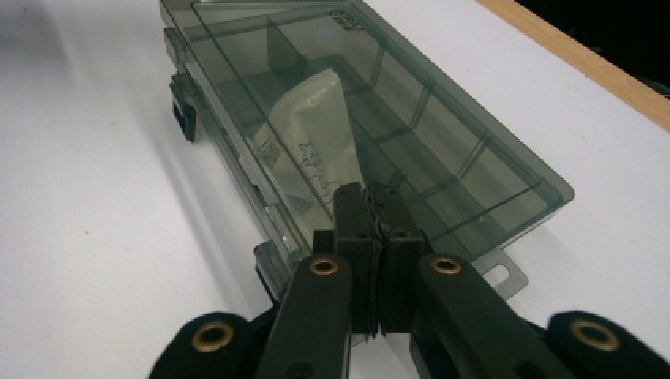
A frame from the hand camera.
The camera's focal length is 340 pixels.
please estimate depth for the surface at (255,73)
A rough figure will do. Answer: The depth is 248 mm.
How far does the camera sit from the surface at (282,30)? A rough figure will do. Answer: Estimated at 234 mm.
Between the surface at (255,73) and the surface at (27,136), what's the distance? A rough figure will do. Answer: Around 140 mm.
